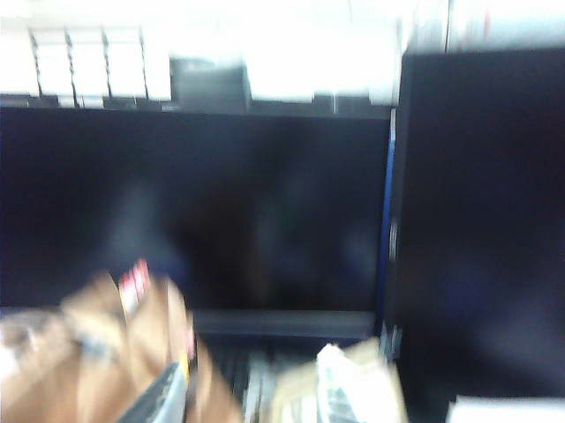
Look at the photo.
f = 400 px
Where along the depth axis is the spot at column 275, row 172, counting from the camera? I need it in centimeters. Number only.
56.4
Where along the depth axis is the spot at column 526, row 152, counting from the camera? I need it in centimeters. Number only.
44.8
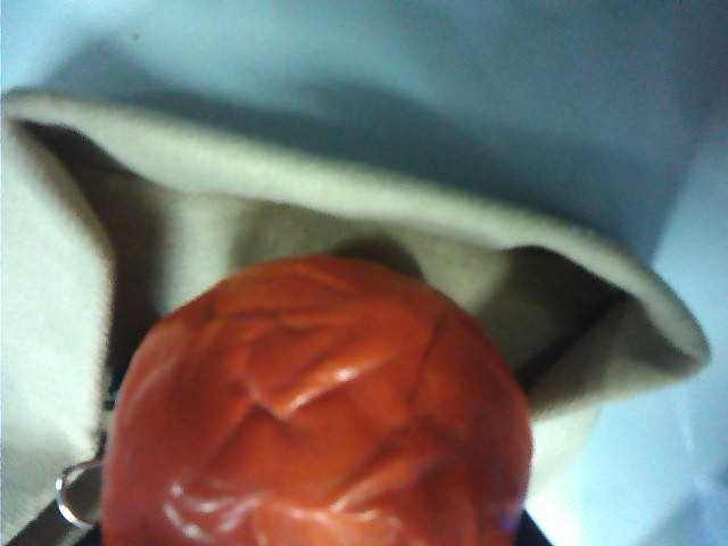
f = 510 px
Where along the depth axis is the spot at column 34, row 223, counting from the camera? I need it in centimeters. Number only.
11.4
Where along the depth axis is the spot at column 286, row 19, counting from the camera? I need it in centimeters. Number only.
10.0
